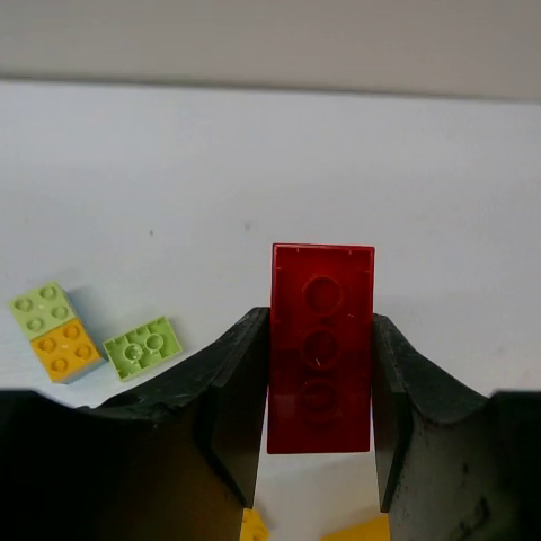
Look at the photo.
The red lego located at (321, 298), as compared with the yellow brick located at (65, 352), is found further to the right in the image.
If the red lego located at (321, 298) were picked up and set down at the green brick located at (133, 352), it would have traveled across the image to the left.
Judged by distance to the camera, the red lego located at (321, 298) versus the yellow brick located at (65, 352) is closer.
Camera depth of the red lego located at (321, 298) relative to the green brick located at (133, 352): closer.
